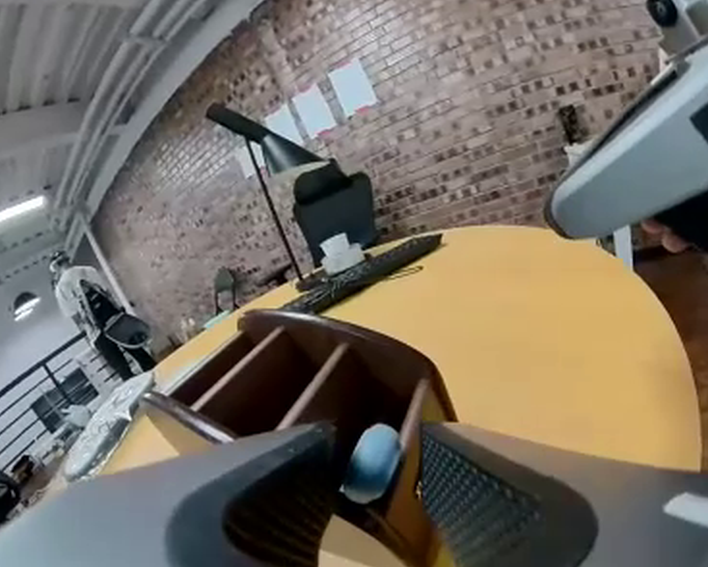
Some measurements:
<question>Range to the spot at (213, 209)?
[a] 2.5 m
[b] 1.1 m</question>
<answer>a</answer>
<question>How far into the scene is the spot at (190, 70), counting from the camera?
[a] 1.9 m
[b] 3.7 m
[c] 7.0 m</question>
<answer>a</answer>
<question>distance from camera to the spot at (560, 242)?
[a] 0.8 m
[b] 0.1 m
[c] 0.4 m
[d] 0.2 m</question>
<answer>c</answer>
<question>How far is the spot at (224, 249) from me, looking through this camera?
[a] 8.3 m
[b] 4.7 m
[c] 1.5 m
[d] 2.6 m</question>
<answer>d</answer>
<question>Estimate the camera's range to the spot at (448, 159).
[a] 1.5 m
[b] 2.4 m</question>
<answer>a</answer>
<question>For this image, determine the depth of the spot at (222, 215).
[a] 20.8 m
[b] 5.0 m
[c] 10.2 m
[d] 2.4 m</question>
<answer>d</answer>
